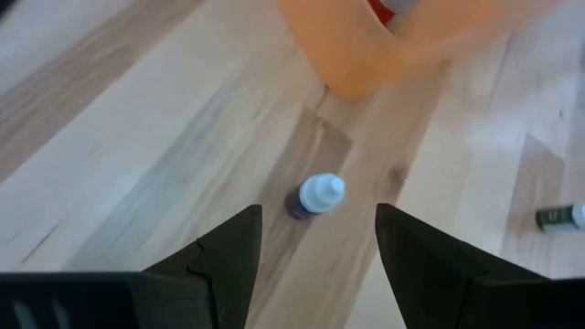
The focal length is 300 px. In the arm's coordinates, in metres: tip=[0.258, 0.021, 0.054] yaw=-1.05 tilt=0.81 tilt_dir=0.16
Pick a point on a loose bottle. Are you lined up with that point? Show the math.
Loose bottle: at (313, 196)
Going straight down, the gripper lands at: (275, 242)
Error right in the picture ≈ 0.006 m
Error up in the picture ≈ 0.016 m
Picture right, in the arm's axes = (cos(yaw), sin(yaw)) = (cos(-1.05), sin(-1.05)) = (0.498, -0.867)
Picture up, in the arm's axes = (-sin(yaw), cos(yaw)) = (0.867, 0.498)
Move = error right × picture right + error up × picture up = 0.006 × (0.498, -0.867) + 0.016 × (0.867, 0.498) = (0.017, 0.003) m
Goal = tip + move = (0.258, 0.021) + (0.017, 0.003) = (0.275, 0.024) m
Distance to move = √(0.017² + 0.003²) = 0.017 m
Lined up (within 0.02 m)? 0.017 < 0.02, so yes
